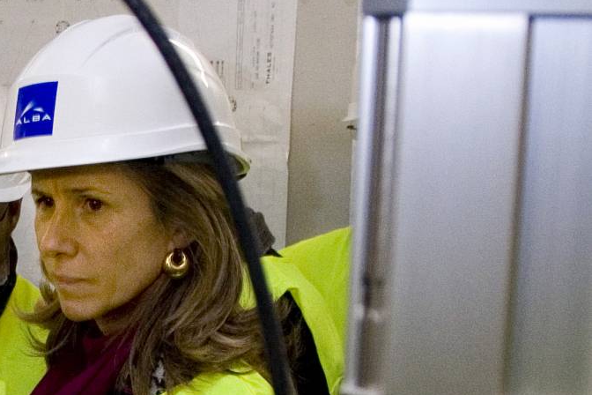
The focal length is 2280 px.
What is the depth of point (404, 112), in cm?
120.5
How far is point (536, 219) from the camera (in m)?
1.202
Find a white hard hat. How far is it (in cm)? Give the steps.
Location: (108, 102)
Opposite edges: (10, 112), (225, 89)
Apparent size = sqrt((225 - 10)**2 + (112 - 89)**2) = 216 px
Physical size ~ 25.9 cm
Depth = focal length * physical size / apparent size = 2280 * 25.9 / 216 = 273.4 cm
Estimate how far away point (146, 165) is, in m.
2.684
